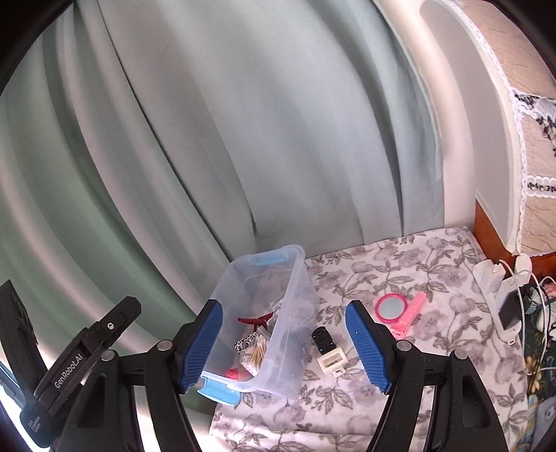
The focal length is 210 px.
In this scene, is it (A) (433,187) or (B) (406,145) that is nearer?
(B) (406,145)

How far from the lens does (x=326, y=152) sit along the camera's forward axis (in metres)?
0.404

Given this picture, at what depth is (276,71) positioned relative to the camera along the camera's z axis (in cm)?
30.7

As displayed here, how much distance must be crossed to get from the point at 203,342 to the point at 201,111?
0.486 meters

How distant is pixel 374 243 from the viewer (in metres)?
0.546

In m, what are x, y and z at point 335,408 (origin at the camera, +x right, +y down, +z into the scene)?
(0.095, 0.289, 0.288)

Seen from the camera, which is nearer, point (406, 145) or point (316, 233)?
point (406, 145)

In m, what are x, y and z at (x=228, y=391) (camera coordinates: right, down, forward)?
(-0.086, 0.237, 0.279)

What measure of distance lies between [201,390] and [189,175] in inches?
18.22

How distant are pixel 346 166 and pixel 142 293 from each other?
54.1 cm

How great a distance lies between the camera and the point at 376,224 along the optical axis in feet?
1.623

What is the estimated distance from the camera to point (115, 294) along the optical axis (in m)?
0.365

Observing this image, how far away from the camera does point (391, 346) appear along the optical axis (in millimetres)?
73

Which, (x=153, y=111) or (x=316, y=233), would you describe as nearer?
(x=153, y=111)

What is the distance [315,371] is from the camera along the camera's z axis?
1.207ft

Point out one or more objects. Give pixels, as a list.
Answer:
- round pink mirror [393, 308]

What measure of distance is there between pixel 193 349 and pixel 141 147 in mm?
479

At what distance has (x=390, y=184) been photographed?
15.98 inches
